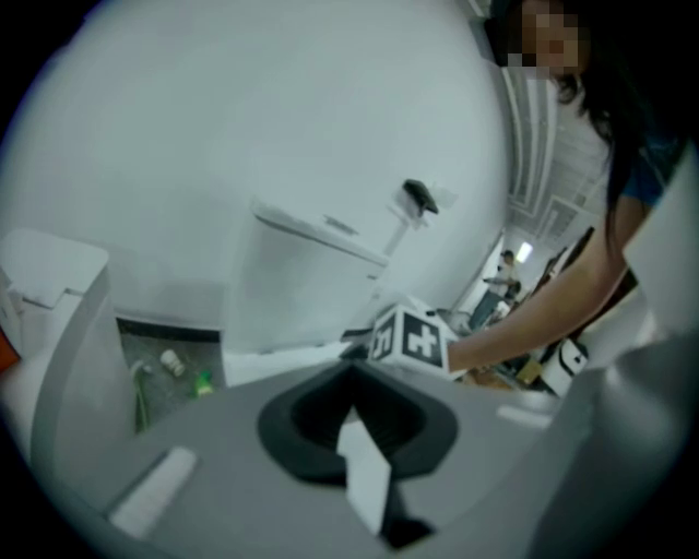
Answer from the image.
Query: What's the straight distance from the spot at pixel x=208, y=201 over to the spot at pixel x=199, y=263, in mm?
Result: About 222mm
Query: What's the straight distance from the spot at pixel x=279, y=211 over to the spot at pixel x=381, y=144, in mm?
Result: About 640mm
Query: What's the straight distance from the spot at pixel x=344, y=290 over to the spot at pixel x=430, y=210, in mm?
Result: About 833mm
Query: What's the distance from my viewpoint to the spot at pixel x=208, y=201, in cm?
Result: About 38.5cm
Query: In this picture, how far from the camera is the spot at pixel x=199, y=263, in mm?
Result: About 458mm
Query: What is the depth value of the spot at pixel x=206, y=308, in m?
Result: About 0.547m
